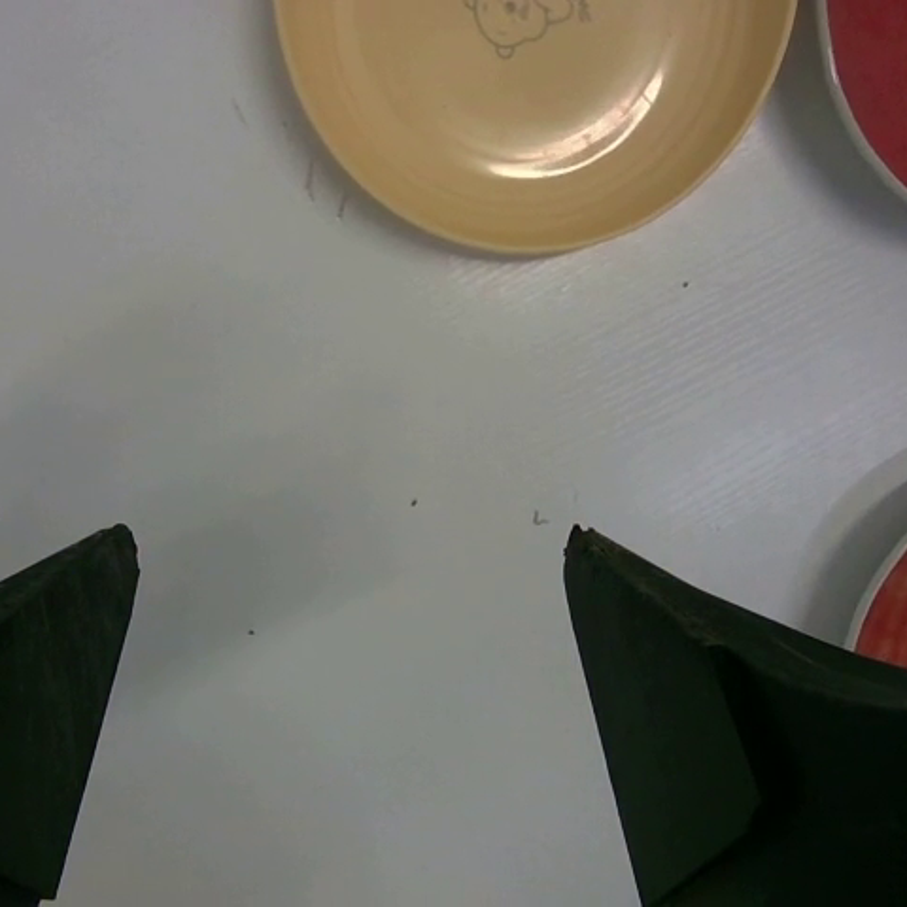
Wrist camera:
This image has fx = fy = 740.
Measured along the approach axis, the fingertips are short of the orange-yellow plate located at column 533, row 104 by 22 centimeters.
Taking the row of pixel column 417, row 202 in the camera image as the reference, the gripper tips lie below it.
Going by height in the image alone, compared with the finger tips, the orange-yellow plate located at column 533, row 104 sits higher.
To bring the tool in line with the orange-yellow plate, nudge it right.
